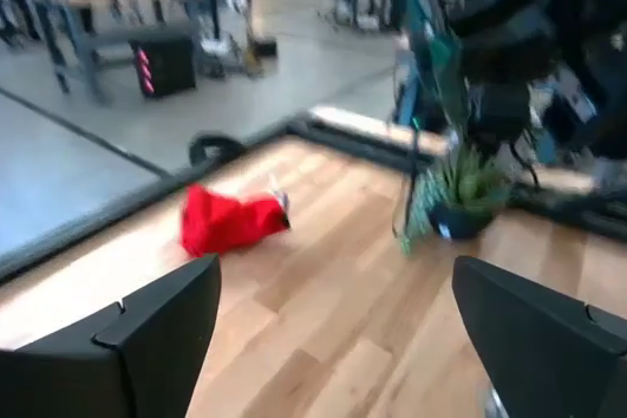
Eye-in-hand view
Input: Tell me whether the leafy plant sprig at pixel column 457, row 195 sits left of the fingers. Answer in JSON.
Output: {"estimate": false}
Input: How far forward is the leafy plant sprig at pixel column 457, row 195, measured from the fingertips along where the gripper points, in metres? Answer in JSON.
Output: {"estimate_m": 0.378}
